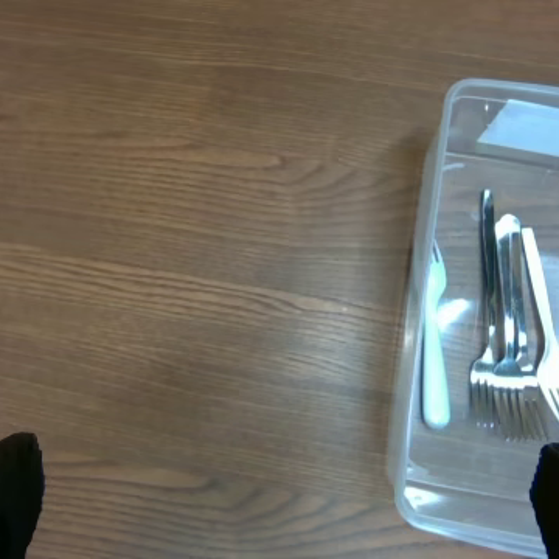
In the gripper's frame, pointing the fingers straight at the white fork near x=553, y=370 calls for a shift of 21.8 cm to the right and 17.8 cm down.
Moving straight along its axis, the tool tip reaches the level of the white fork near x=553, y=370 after 27.2 cm.
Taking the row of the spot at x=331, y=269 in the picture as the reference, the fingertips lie below it.
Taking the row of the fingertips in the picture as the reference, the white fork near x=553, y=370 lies above it.
